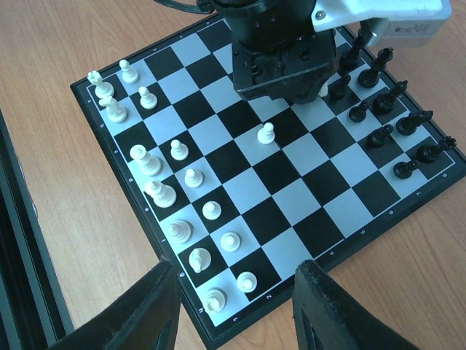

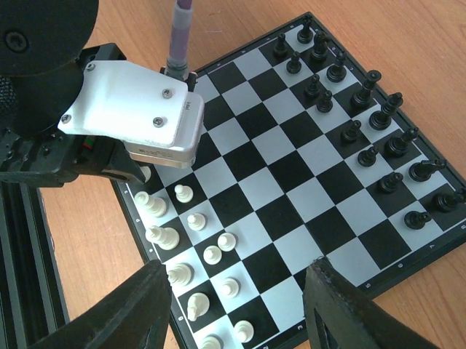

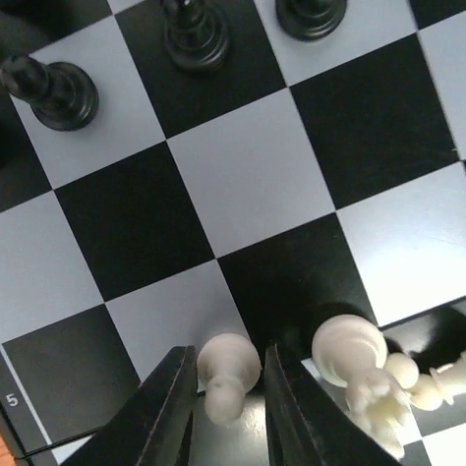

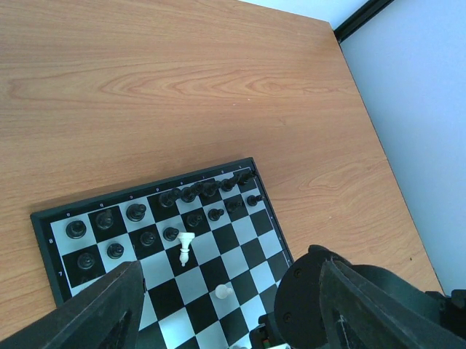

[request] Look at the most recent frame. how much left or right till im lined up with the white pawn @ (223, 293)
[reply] Left: 0.4 inches.
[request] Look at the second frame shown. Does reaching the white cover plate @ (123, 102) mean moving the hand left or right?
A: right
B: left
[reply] B
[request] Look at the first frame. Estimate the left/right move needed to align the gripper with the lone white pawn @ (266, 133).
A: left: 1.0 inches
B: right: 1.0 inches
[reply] B
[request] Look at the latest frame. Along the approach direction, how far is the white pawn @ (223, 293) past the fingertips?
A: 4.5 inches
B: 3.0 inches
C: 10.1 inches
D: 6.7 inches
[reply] D
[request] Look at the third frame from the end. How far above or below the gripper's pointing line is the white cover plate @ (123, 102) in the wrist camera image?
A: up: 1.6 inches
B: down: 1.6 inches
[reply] A
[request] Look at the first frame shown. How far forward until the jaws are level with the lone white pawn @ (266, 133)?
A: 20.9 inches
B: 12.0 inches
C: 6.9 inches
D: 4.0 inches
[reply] C
